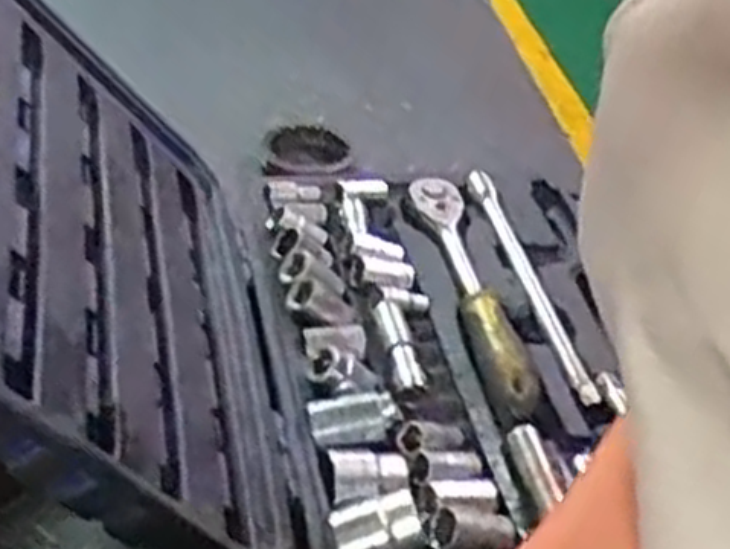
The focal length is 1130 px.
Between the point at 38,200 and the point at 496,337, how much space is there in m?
0.296

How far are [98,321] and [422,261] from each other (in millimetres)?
280

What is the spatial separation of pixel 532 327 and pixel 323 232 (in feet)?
0.536

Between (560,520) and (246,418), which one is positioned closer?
(560,520)

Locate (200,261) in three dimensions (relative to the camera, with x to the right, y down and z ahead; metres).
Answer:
(-0.109, -0.009, 0.747)

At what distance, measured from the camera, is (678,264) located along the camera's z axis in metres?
0.247

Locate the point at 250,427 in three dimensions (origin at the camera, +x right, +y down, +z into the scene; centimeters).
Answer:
(-6.5, 8.7, 64.0)

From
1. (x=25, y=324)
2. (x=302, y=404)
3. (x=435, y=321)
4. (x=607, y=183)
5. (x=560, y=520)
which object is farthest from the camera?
(x=435, y=321)

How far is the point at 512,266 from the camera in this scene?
80.3 centimetres

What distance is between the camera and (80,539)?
1.974ft

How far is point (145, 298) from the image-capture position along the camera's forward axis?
2.106 feet

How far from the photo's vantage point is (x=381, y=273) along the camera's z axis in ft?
2.534

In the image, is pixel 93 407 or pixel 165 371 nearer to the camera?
pixel 93 407

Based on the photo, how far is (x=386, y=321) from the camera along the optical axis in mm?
735

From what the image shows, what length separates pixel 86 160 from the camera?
0.682 metres

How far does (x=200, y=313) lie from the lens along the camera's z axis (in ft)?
2.292

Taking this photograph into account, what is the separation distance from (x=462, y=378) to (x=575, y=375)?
2.94 inches

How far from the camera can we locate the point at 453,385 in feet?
2.355

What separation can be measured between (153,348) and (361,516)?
0.473ft

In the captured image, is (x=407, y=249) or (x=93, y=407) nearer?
(x=93, y=407)

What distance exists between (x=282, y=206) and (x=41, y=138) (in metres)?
0.216

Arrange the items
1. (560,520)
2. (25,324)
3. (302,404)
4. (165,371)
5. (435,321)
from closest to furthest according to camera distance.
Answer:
(560,520) → (25,324) → (165,371) → (302,404) → (435,321)

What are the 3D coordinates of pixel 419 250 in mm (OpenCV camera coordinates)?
(39, -17, 797)
